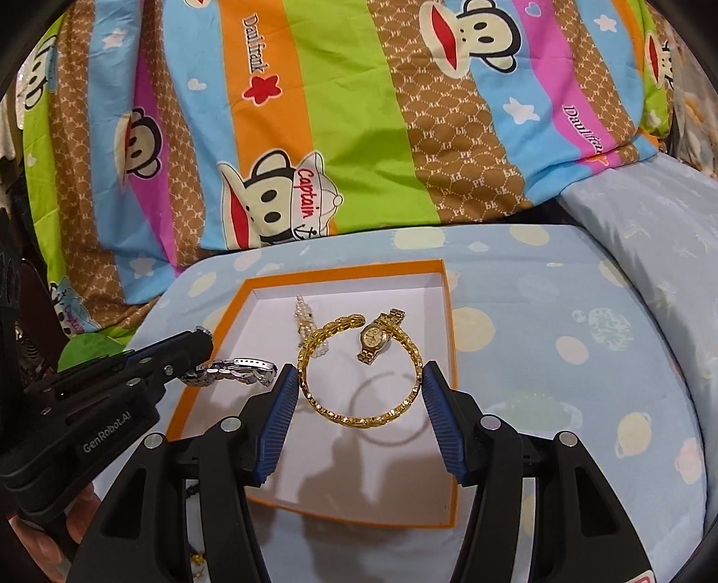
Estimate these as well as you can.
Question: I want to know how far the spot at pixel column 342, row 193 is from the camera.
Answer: Approximately 415 mm.

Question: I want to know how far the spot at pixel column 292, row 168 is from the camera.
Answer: Approximately 407 mm.

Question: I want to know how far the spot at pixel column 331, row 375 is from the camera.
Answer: Approximately 213 mm.

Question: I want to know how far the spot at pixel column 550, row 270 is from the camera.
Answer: Approximately 234 mm.

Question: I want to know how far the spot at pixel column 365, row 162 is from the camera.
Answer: Approximately 390 mm.

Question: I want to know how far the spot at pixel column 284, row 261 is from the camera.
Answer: Approximately 347 mm.

